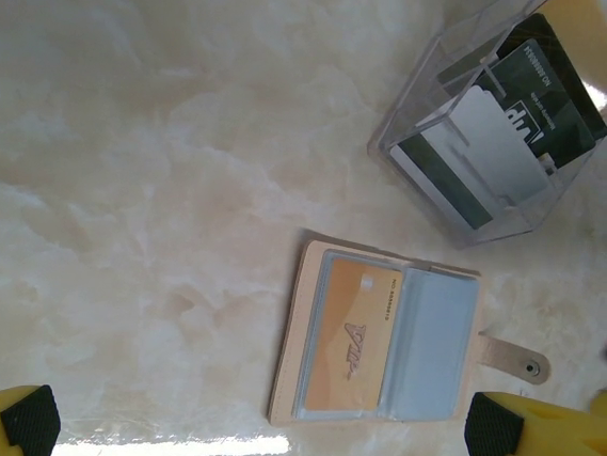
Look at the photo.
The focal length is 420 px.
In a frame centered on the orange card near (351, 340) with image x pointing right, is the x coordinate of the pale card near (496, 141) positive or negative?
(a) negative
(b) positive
b
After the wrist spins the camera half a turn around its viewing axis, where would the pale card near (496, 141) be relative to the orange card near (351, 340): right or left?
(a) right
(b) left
b
